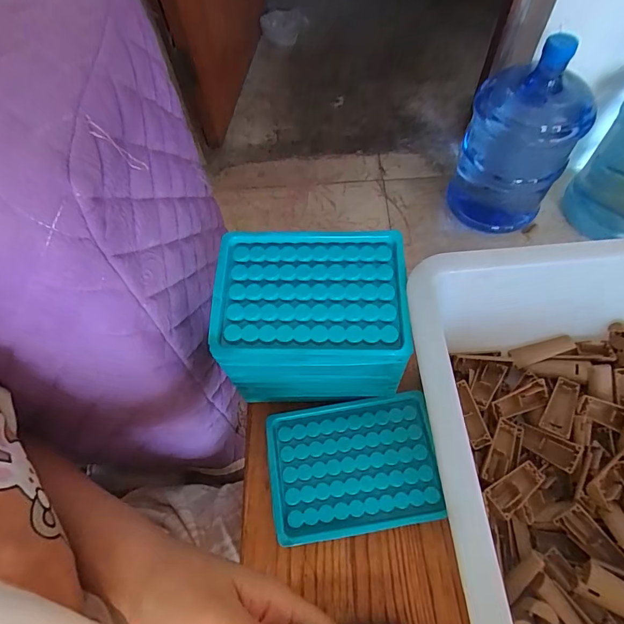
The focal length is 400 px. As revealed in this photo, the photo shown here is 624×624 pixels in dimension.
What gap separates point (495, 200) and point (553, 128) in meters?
0.25

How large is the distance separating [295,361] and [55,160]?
0.17 metres

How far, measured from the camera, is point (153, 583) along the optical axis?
0.686 feet

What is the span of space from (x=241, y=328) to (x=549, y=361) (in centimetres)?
25.7

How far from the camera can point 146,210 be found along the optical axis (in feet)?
0.85

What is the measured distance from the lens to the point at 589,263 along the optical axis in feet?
0.90

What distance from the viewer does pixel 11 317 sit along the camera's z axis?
0.23 m

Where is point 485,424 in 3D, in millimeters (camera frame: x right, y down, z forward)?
(135, 87, 315)

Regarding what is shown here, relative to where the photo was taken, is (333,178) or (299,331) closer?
(299,331)

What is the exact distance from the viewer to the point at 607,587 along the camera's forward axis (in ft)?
0.80

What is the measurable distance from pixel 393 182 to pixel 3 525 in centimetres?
115.6

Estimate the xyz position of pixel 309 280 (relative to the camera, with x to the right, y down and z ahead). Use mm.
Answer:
(-2, -22, 284)

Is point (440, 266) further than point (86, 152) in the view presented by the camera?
Yes

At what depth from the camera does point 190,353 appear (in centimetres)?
32.9

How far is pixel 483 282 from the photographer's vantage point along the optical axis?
28.2cm

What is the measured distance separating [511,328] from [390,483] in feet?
0.52

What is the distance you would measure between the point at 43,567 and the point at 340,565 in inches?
7.65

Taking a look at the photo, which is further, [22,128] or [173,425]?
[173,425]

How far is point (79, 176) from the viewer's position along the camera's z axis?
0.630 feet

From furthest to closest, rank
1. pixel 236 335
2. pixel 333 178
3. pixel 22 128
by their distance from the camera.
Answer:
pixel 333 178 > pixel 236 335 > pixel 22 128

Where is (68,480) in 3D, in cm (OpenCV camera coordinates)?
(-17.0, 11.7, 28.2)

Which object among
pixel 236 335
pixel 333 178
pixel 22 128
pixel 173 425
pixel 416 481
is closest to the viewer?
pixel 22 128

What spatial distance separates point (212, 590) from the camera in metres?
0.20
